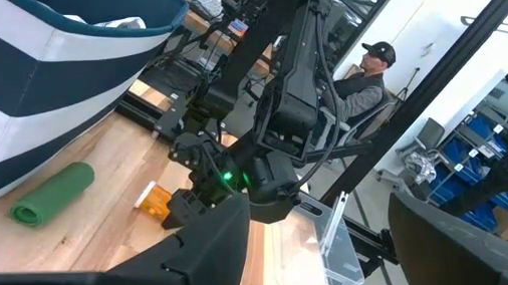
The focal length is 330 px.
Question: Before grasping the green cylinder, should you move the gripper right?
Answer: no

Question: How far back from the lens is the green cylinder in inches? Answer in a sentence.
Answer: The green cylinder sits about 15.1 inches away.

